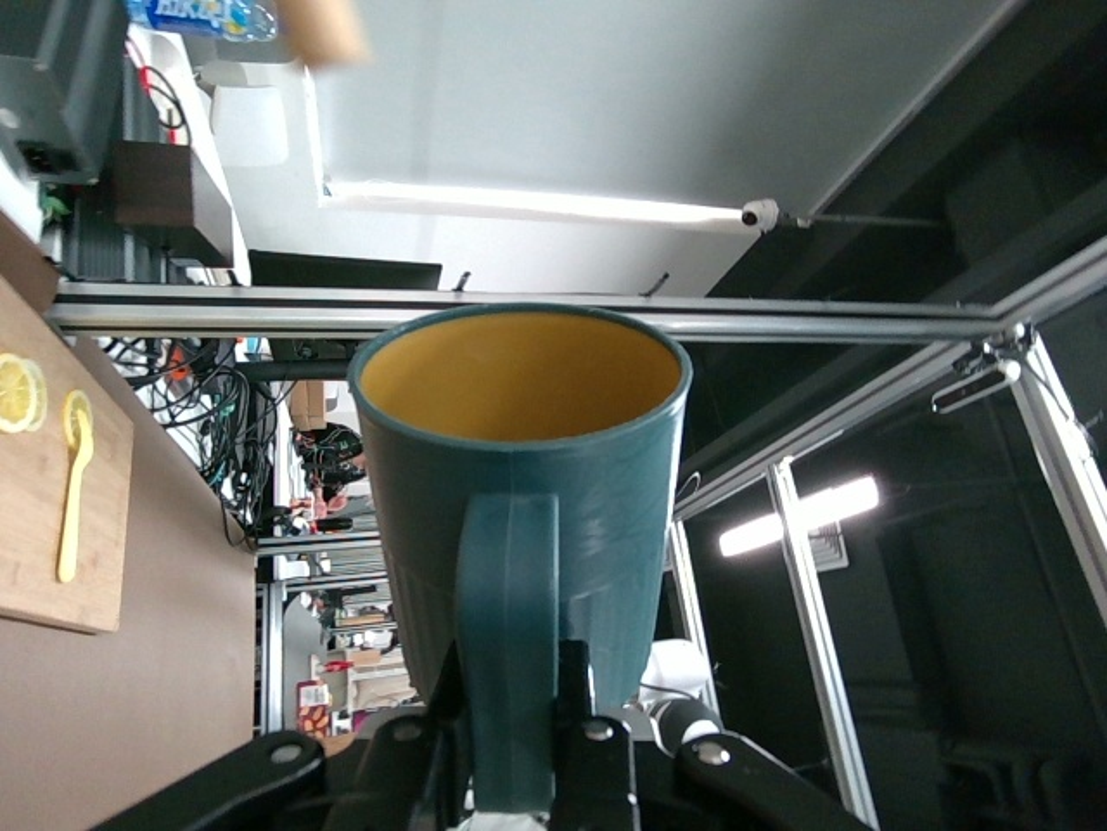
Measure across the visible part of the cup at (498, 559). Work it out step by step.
Real span ≈ 5.9 cm
Edge pixels: (390, 581), (665, 527)
Apparent span = √((665 - 390)² + (581 - 527)²) = 280 px
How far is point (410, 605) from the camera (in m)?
0.140
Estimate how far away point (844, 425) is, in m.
1.316
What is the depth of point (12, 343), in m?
0.521
